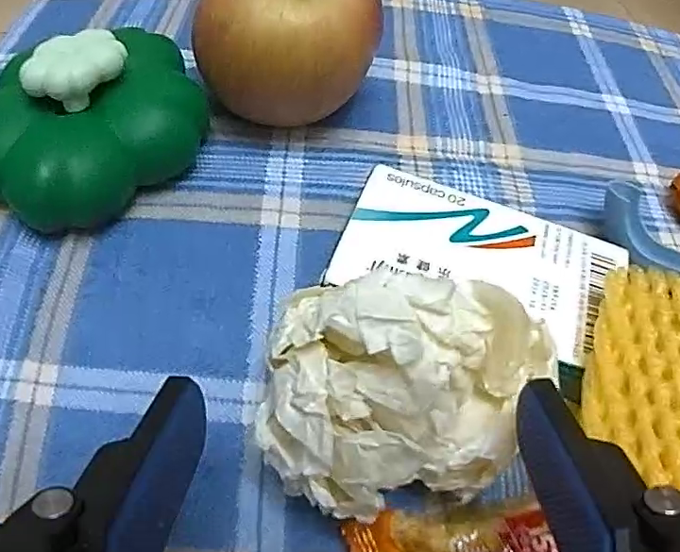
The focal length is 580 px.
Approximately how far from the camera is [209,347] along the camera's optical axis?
162 mm

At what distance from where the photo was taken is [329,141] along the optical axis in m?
0.21

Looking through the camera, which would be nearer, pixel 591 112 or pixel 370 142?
pixel 370 142

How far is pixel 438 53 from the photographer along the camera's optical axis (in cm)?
25.4

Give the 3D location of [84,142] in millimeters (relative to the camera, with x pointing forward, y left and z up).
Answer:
(169, 82, 41)

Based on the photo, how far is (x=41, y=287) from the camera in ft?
0.55

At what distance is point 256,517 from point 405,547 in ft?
0.13

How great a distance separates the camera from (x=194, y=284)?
6.83 inches

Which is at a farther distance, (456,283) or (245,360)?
(245,360)

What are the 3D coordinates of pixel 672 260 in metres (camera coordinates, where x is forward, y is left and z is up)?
(0.182, -0.118, 0.004)

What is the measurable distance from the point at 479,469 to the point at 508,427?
0.037ft

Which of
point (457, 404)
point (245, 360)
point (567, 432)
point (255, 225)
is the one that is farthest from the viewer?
point (255, 225)

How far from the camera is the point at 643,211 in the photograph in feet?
0.69

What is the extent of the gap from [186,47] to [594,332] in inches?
8.15

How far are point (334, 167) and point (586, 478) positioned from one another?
150 mm

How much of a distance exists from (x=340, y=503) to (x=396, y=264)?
68 mm

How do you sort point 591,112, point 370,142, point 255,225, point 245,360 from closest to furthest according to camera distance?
point 245,360 < point 255,225 < point 370,142 < point 591,112

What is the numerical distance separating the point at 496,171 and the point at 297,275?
0.09 m

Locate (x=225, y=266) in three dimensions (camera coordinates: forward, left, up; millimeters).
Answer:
(178, 36, 3)

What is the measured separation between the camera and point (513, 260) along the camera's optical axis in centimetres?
16.6

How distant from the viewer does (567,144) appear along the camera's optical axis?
0.23 metres

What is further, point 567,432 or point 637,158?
point 637,158

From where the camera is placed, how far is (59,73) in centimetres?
16.6
